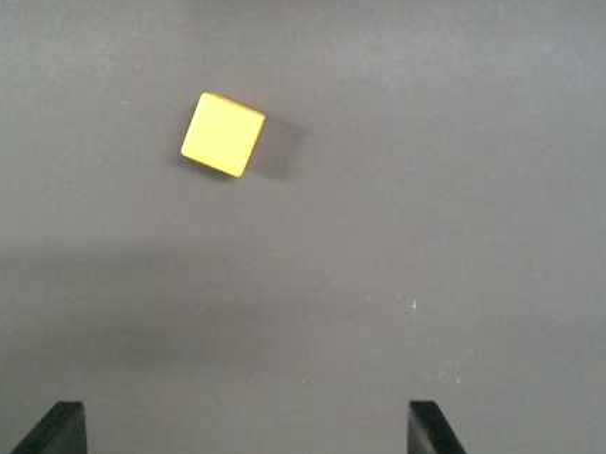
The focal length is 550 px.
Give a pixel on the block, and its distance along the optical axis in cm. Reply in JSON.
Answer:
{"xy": [222, 135], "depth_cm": 41.8}

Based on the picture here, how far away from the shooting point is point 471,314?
19.98 inches

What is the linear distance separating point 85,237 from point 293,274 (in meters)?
0.187

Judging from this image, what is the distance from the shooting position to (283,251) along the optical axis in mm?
487

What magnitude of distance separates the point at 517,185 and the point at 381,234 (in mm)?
124

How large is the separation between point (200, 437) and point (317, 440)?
112mm

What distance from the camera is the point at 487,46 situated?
18.04 inches

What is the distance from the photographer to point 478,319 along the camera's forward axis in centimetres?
50.9

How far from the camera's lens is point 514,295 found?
505 mm

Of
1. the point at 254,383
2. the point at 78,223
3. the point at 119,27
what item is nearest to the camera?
the point at 119,27

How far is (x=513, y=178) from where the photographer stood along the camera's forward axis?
48.2 centimetres

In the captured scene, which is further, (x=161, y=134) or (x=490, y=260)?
(x=490, y=260)

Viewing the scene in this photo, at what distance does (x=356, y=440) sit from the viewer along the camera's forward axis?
53.1 centimetres

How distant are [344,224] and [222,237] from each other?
108 mm

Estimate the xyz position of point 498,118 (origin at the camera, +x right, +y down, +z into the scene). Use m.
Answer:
(0.164, -0.091, 0.471)

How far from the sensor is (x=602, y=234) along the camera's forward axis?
497mm

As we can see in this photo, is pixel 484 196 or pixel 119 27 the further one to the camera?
pixel 484 196

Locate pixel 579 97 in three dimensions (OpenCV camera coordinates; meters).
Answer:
(0.231, -0.109, 0.470)
